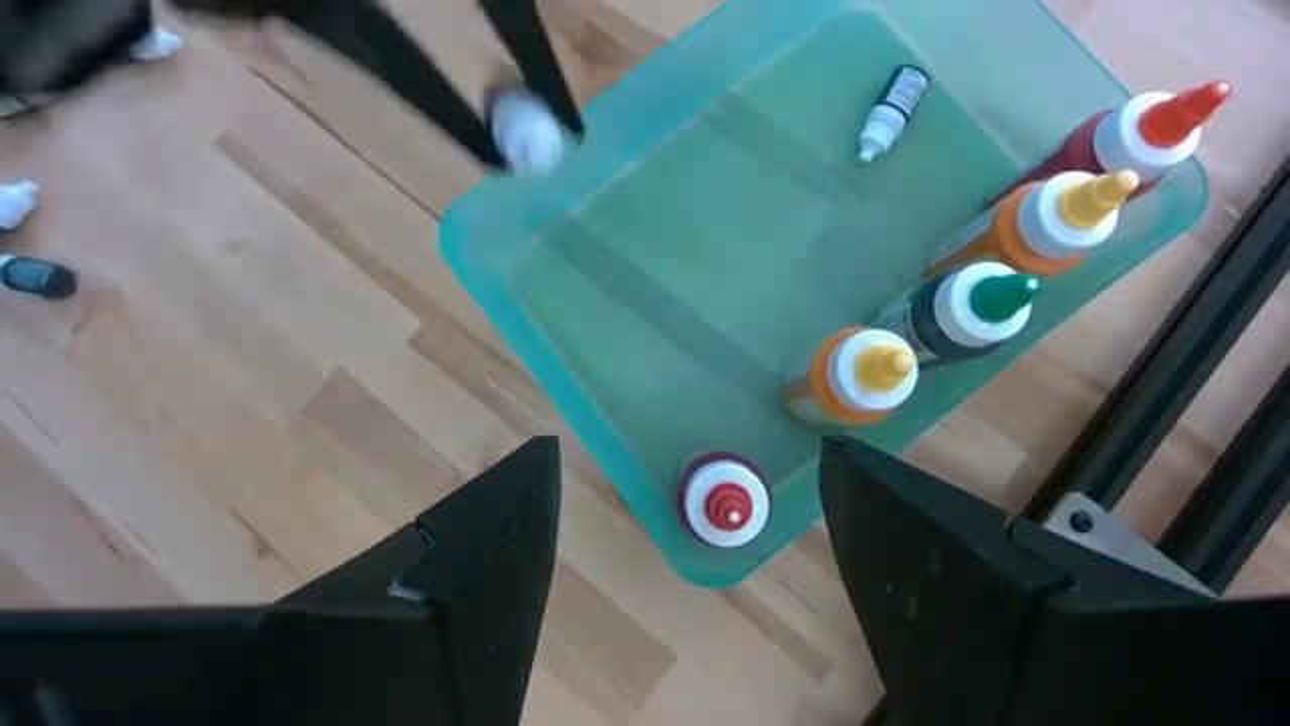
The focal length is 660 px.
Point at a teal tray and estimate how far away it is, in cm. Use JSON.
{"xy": [666, 269], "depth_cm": 32.6}
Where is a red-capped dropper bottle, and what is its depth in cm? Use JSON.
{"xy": [1139, 138], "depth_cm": 22.4}
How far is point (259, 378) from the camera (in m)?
0.33
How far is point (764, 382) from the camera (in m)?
0.32
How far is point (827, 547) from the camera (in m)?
0.31
